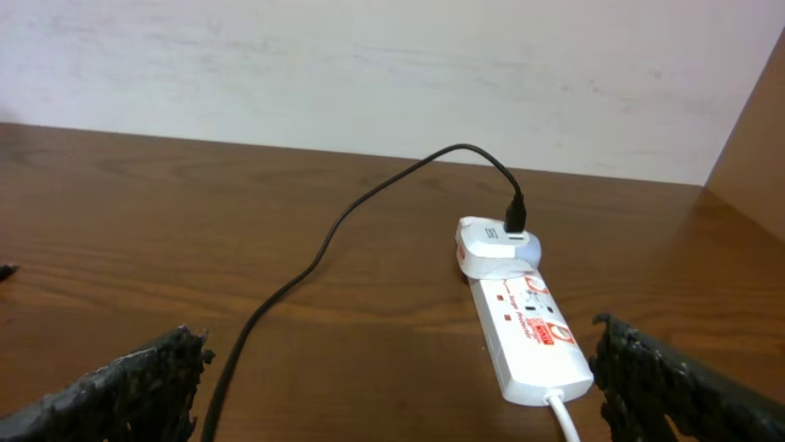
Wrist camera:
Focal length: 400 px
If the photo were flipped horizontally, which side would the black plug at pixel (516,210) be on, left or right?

left

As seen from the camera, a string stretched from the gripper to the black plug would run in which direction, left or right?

right

